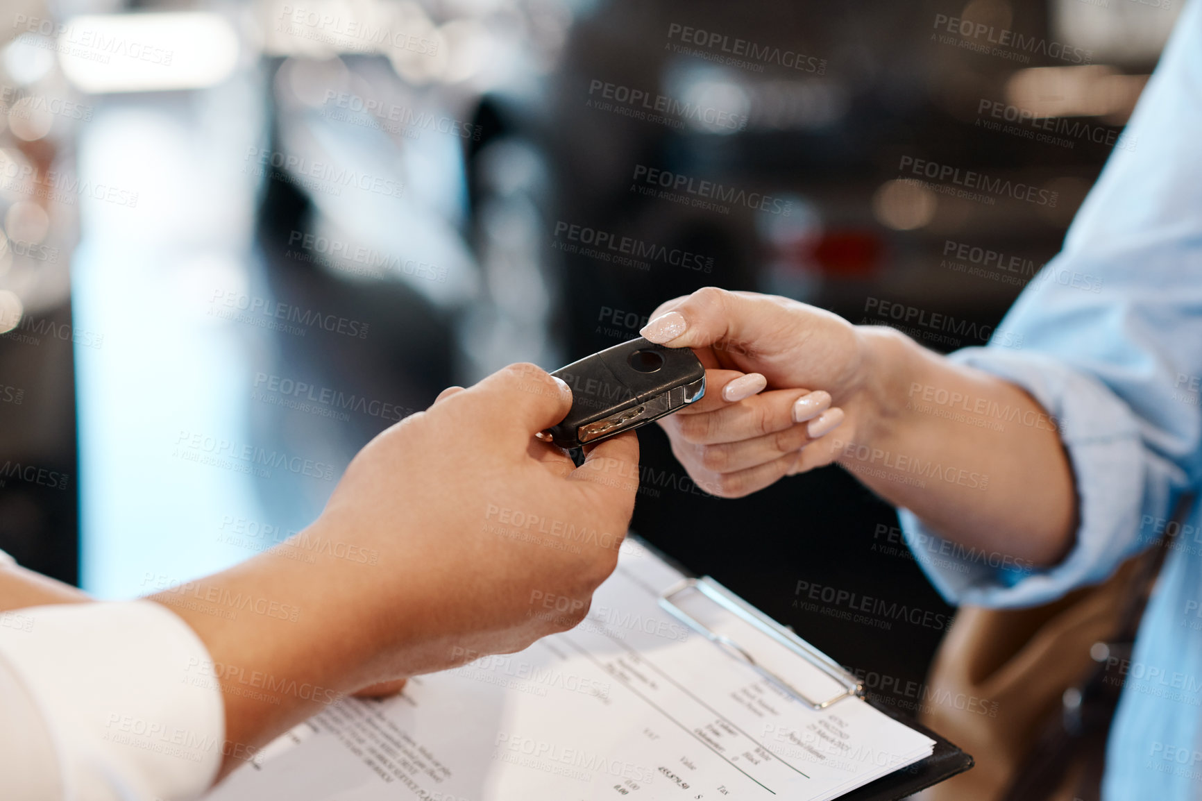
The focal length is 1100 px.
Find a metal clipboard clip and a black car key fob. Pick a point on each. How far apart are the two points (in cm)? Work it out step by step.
Metal clipboard clip: at (766, 629), depth: about 55.5 cm
Black car key fob: at (627, 390), depth: about 52.0 cm
Offset across the image: about 13.9 cm
Depth offset = 55.5 - 52.0 = 3.5 cm
Total distance = sqrt(offset across the image^2 + depth offset^2) = sqrt(13.9^2 + 3.5^2) = 14.3 cm
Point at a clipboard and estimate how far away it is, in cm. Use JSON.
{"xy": [824, 663], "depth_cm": 53.2}
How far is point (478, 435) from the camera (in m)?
0.466
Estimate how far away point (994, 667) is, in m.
0.757
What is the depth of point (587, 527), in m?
0.466
